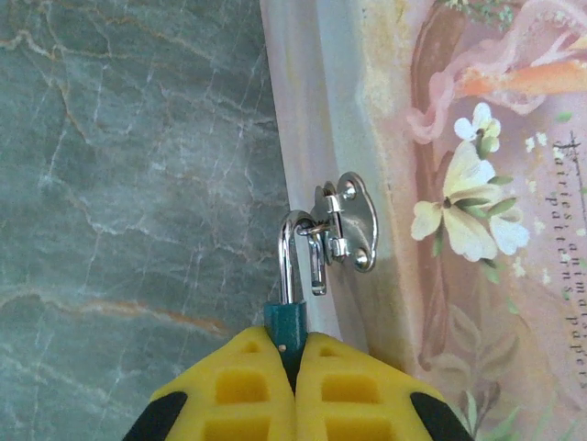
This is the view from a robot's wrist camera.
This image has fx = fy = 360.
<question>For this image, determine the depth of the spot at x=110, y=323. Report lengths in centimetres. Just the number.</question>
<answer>13.6</answer>
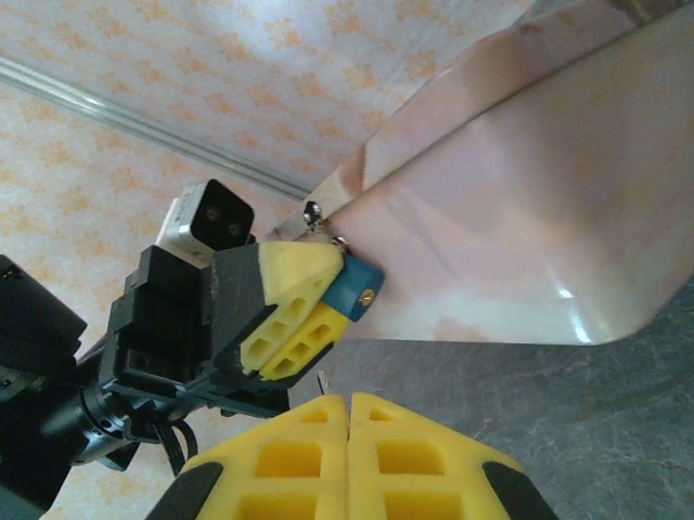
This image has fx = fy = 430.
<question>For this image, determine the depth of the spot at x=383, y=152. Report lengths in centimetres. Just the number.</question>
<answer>14.2</answer>
